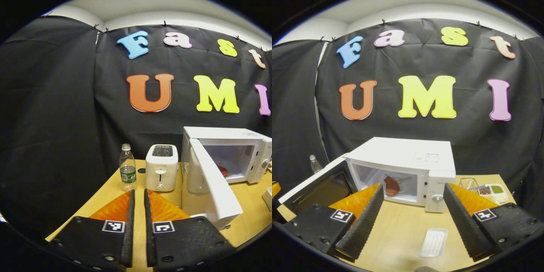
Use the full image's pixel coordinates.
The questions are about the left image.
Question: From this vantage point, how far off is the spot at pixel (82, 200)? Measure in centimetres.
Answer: About 68.7 centimetres.

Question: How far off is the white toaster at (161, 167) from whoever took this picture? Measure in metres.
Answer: Looks like 0.386 metres.

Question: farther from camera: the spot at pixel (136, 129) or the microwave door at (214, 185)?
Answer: The spot at pixel (136, 129).

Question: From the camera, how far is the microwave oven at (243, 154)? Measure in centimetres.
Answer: It's 36.8 centimetres away.

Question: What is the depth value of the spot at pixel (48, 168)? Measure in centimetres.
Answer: It's about 51.9 centimetres away.

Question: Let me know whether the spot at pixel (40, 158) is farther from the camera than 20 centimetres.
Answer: Yes.

